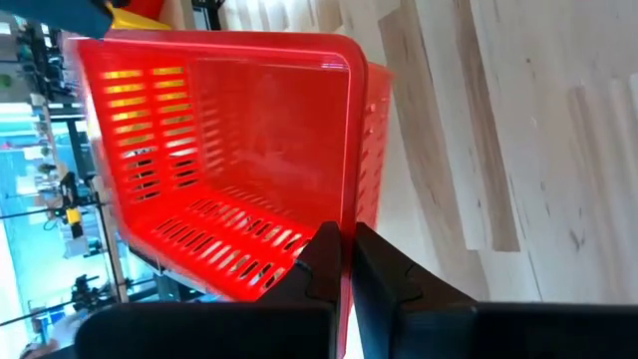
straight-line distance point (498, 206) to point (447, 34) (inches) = 5.9
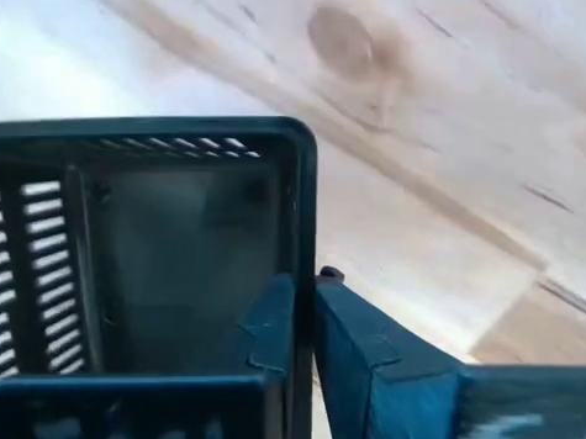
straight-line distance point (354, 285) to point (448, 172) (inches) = 2.1
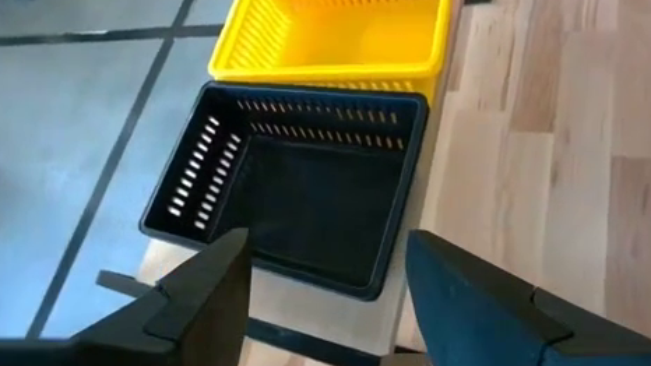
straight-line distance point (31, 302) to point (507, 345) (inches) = 79.2
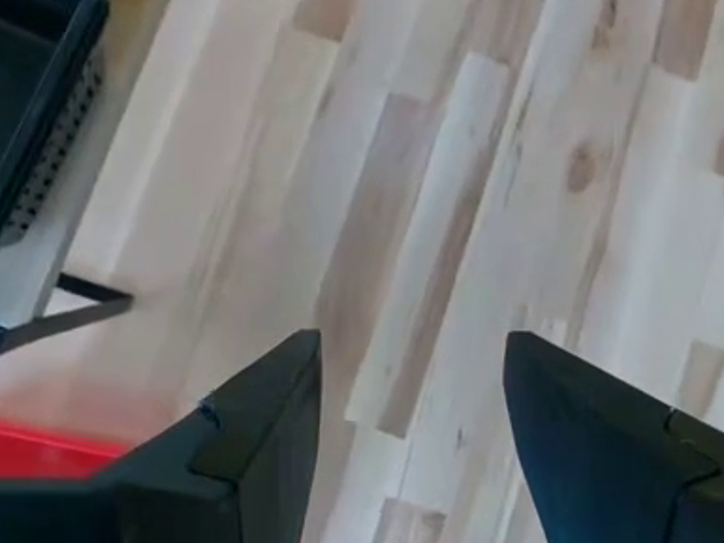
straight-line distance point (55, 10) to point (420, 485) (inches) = 13.8
